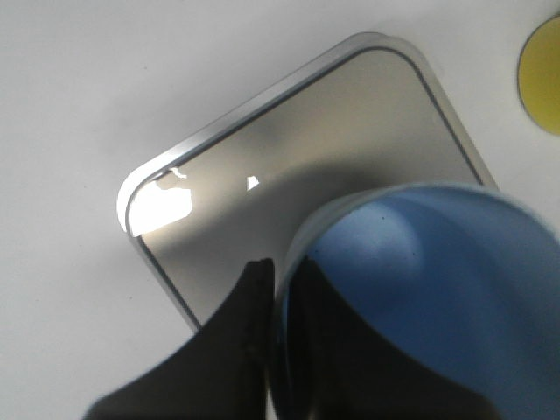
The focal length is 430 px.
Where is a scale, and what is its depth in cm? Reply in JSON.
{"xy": [364, 118], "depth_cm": 17.3}
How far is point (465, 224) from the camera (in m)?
0.152
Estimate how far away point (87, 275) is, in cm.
19.9
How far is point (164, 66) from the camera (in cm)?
19.7
